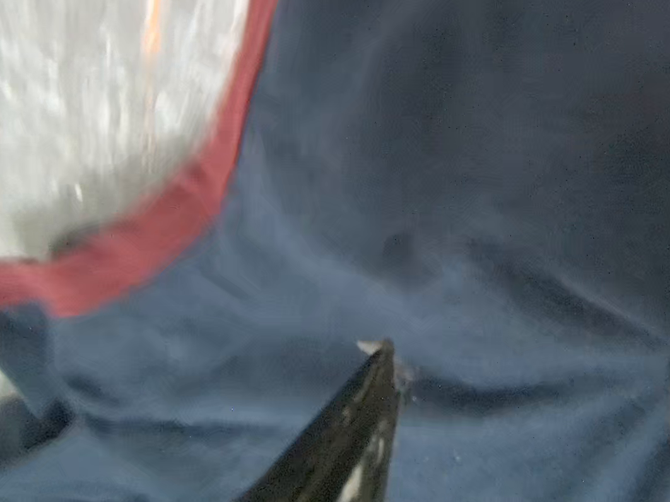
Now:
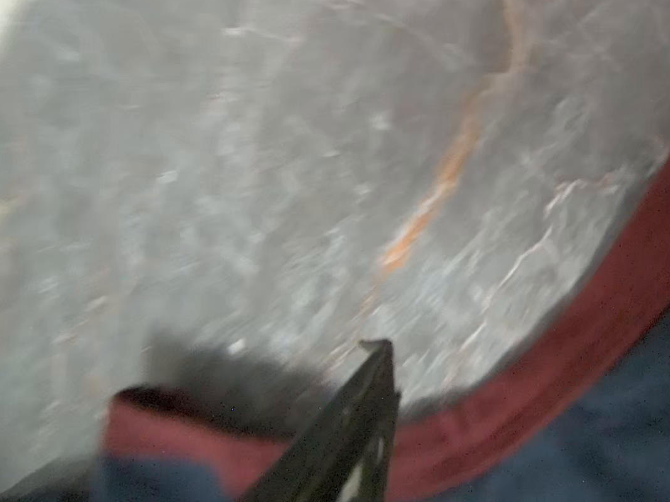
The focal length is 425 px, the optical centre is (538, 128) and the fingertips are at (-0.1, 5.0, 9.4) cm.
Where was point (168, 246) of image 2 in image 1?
out of view
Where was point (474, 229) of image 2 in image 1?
out of view
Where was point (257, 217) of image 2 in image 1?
[46, 45]
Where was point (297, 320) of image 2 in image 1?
[108, 142]
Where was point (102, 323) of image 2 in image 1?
out of view
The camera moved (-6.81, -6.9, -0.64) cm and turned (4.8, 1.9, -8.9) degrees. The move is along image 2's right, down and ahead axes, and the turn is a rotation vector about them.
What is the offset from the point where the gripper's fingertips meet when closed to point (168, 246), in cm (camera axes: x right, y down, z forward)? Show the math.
In image 1: out of view, so can't triangulate
Depth ≈ 16.4 cm
Right of the camera ≈ -14.3 cm
Down from the camera ≈ 4.3 cm
Offset = (right, down, depth) − fingertips = (-14.3, 4.3, 16.4) − (-0.1, 5.0, 9.4) = (-14.2, -0.7, 7.0) cm
Would the fingertips close on that exact spot? no
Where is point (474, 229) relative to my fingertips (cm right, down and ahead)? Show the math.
In image 1: out of view, so can't triangulate
Depth ≈ 11.8 cm
Right of the camera ≈ -1.8 cm
Down from the camera ≈ 2.6 cm
Offset = (right, down, depth) − fingertips = (-1.8, 2.6, 11.8) − (-0.1, 5.0, 9.4) = (-1.7, -2.4, 2.4) cm
Would the fingertips close on that exact spot? no
